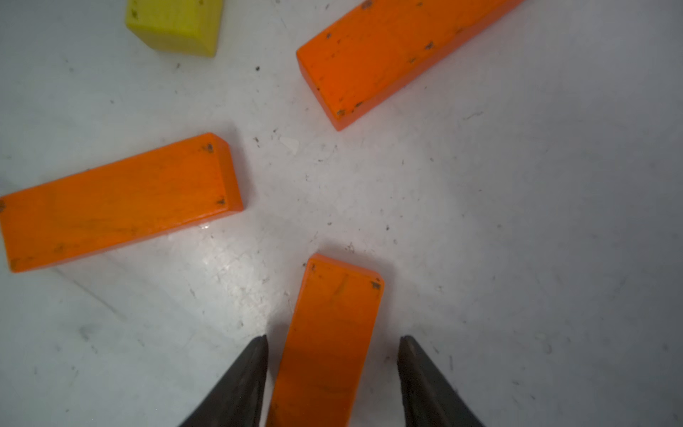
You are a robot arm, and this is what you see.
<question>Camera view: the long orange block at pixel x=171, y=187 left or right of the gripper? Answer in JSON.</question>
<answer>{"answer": "left"}</answer>
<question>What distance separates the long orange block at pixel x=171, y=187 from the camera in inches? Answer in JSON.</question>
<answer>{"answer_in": 3.4}</answer>
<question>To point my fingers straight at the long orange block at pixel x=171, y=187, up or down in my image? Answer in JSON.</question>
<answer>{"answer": "up"}</answer>
